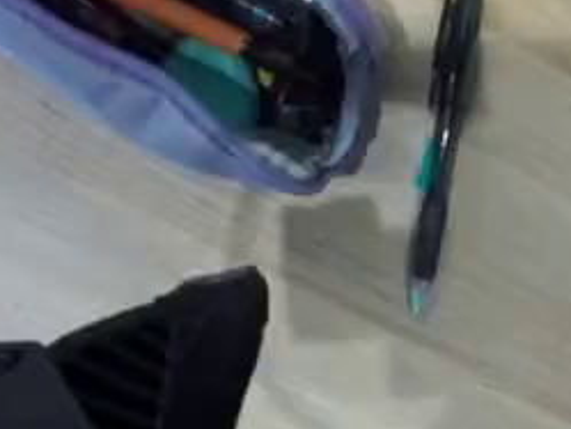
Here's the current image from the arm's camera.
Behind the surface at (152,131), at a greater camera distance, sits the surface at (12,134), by 3.6 inches.
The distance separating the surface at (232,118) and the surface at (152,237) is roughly 2.9 inches.
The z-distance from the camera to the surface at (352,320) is 14.6 inches.
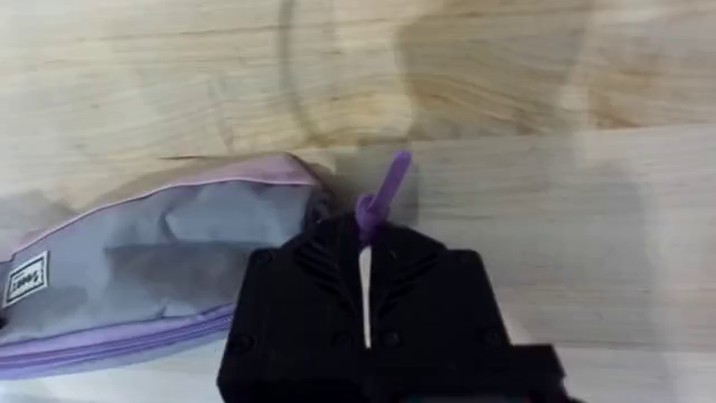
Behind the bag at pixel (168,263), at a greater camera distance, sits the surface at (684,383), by 1.5 inches.
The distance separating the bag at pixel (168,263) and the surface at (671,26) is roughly 9.8 inches.
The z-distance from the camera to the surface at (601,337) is 9.5 inches.
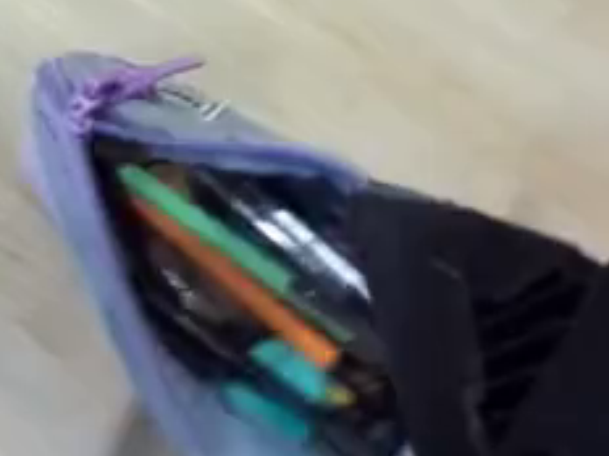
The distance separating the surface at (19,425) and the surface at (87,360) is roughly 1.6 inches.
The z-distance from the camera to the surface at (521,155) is 16.9 inches.
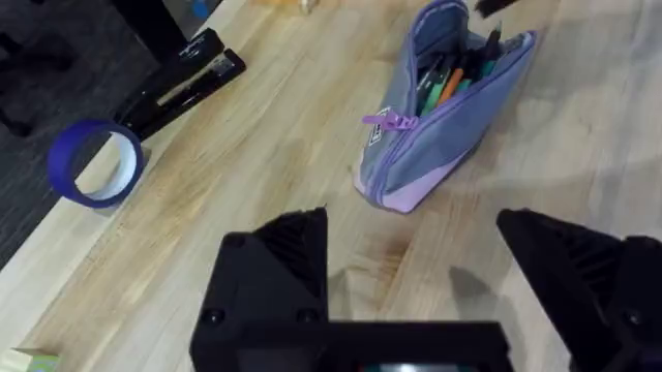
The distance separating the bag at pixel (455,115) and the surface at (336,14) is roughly 11.3 inches.
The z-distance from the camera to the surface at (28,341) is 15.5 inches.
